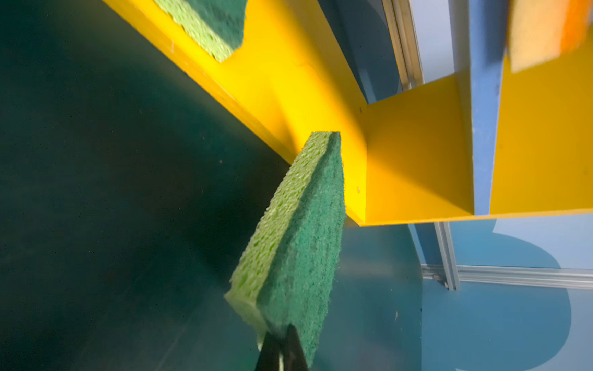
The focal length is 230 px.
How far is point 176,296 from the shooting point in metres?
0.11

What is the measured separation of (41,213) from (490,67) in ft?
0.64

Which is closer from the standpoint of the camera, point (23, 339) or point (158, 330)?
point (23, 339)

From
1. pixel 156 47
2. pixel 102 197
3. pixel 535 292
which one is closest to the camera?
pixel 102 197

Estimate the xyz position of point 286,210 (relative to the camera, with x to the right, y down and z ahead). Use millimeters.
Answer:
(-5, 11, 100)

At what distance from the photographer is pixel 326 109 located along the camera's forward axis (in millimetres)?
271

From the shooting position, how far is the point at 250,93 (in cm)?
16.9

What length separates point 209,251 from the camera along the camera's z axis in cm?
13.3

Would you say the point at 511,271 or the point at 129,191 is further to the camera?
the point at 511,271

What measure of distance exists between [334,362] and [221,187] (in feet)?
0.70

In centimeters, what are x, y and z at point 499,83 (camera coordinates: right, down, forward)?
(9.7, -4.5, 12.4)

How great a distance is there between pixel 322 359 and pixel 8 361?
22.3cm

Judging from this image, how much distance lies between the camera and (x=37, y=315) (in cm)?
7.2

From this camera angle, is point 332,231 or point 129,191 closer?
point 129,191

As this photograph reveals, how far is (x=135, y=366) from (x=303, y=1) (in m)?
0.31

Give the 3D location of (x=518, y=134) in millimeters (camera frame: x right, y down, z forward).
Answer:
(244, -52, 281)

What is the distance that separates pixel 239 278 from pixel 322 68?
0.25 metres

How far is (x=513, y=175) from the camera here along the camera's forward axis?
0.27 meters

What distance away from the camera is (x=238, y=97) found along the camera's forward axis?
158 millimetres

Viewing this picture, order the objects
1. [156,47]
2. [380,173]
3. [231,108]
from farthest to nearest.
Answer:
[380,173] → [231,108] → [156,47]

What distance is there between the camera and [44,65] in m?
0.09

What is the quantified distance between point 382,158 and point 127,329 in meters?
0.35

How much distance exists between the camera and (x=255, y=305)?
0.07 meters
